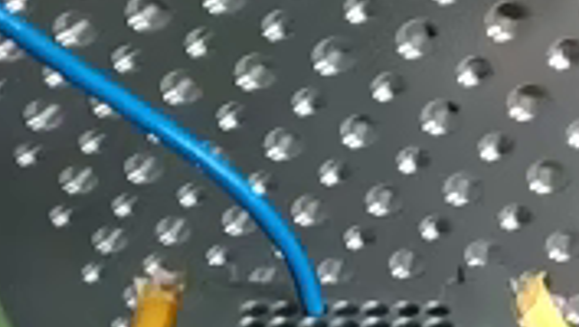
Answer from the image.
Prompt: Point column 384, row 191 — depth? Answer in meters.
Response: About 0.244 meters

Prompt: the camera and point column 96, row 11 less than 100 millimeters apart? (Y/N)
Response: N

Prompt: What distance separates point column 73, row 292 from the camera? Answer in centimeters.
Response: About 28.7 centimeters

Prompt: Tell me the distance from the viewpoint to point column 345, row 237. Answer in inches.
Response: About 9.9 inches

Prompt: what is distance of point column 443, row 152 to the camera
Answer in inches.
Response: About 9.1 inches

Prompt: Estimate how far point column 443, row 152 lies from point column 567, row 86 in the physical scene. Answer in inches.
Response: About 1.3 inches

